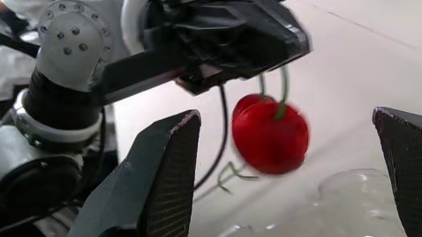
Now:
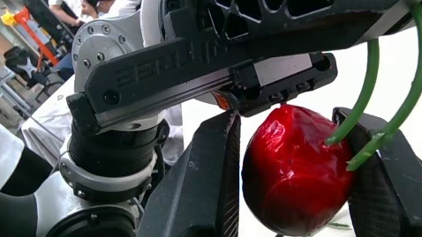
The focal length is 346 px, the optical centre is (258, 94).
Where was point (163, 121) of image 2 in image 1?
hidden
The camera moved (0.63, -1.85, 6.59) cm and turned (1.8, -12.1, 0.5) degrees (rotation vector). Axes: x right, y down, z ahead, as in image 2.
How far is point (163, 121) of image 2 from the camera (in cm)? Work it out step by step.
In image 1: hidden, so can't triangulate
Depth by eye ≈ 26.6 cm
